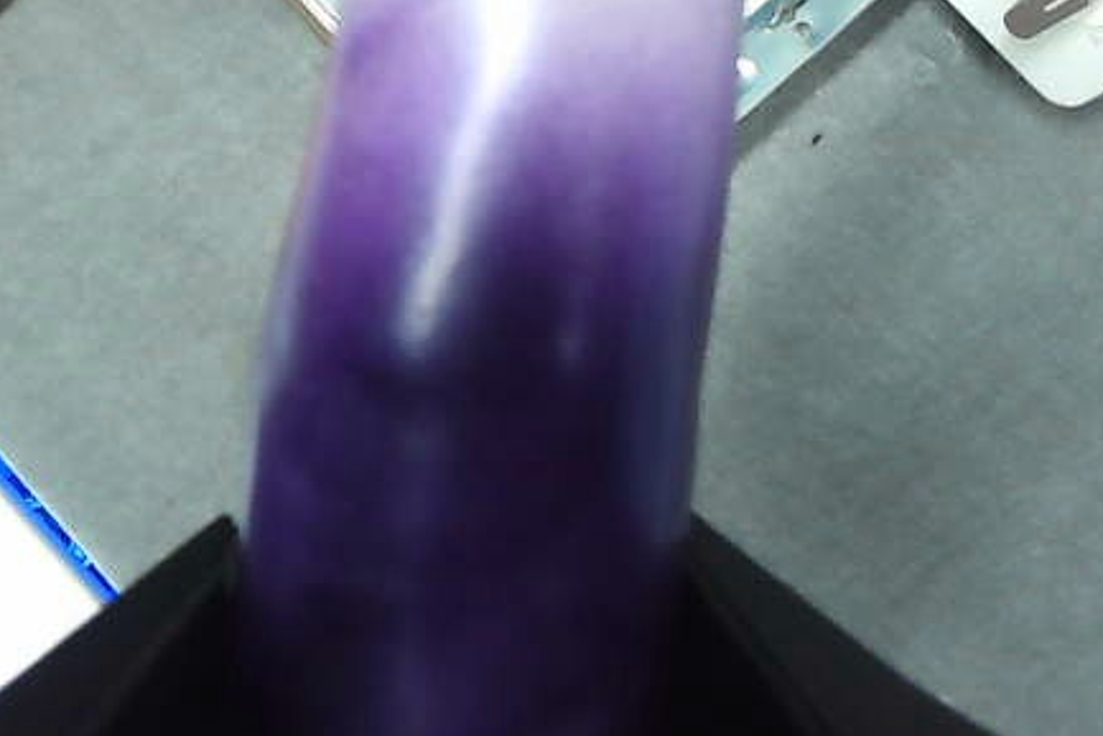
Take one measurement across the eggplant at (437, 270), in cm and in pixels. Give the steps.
Real size ≈ 3.7 cm
Endpoints: (283, 256), (711, 297)
Size in pixels = √((711 - 283)² + (297 - 256)²) = 430 px
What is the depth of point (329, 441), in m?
0.09
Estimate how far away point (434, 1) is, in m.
0.09
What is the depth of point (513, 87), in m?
0.09
